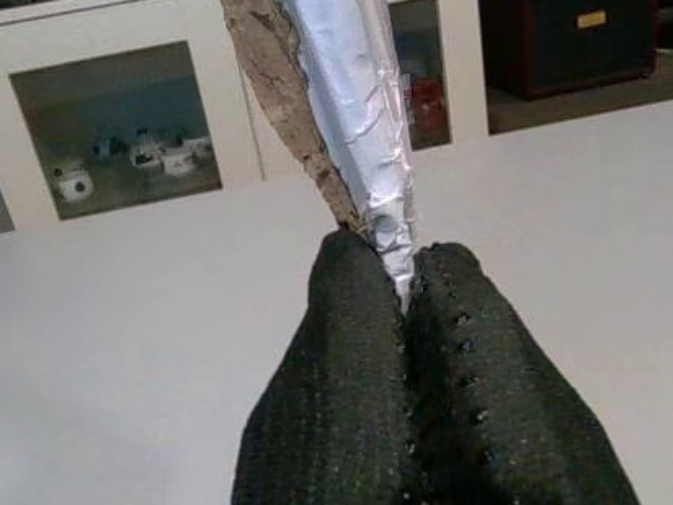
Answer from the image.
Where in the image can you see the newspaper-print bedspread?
Not visible.
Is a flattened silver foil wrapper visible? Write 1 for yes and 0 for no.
1
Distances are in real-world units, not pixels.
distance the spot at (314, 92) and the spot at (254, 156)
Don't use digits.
Eighty-eight centimetres.
